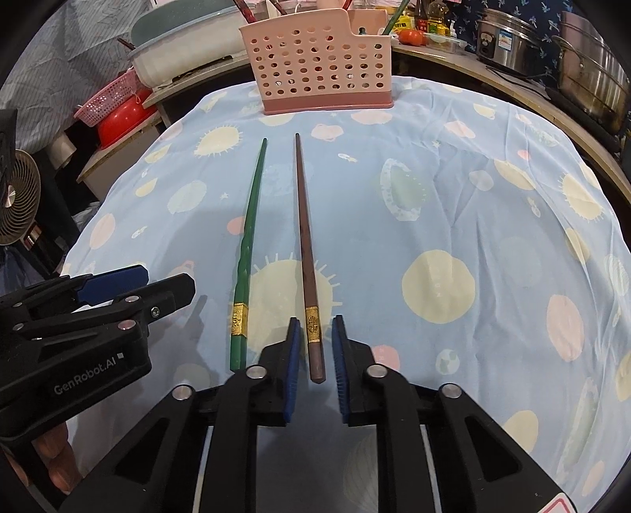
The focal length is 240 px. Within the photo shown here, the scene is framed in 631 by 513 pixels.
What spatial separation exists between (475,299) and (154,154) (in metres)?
0.41

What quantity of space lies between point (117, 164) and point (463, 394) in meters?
0.90

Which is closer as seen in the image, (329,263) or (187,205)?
(329,263)

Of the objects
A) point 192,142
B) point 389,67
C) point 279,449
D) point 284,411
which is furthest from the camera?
point 192,142

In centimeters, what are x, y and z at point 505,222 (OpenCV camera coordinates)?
(14.6, -3.4, 14.7)

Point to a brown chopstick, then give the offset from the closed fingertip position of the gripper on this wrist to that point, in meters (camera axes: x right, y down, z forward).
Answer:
(305, 233), offset (-0.009, -0.058, 0.036)

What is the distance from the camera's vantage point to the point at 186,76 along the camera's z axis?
0.49 m

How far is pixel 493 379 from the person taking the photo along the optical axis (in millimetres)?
94

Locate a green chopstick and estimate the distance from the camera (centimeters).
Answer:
(247,233), 17.0 centimeters

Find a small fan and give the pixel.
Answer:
(16, 197)

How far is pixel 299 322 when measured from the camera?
0.415 ft

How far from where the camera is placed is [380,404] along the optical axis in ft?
0.21

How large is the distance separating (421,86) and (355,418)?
1.392 ft

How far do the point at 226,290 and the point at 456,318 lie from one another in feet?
0.46

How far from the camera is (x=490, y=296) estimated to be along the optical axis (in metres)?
0.12

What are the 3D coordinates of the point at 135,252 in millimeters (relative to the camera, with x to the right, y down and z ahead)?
(-170, -12, 183)

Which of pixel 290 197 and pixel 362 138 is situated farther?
pixel 362 138

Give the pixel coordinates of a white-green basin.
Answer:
(178,55)

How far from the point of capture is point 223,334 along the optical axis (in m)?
0.13

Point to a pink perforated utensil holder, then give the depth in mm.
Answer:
(323, 67), 231 mm

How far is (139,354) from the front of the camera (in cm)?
6.5

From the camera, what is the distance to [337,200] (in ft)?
0.58
